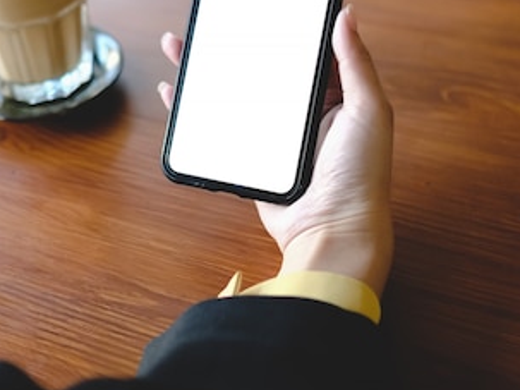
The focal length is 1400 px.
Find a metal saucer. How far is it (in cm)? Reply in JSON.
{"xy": [18, 110], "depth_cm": 78.2}
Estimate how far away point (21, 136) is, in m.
0.771
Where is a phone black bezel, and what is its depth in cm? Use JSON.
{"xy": [323, 45], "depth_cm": 69.5}
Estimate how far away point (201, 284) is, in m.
0.677
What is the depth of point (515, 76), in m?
0.773
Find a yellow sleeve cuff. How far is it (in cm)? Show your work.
Pixel: (313, 289)
Opposite edges: (229, 280), (380, 301)
Span in pixels = sqrt((380 - 229)^2 + (301 - 280)^2) = 152 px
True span: about 6.9 cm
Distance = focal length * true span / span in pixels = 1400 * 6.9 / 152 = 63.6 cm
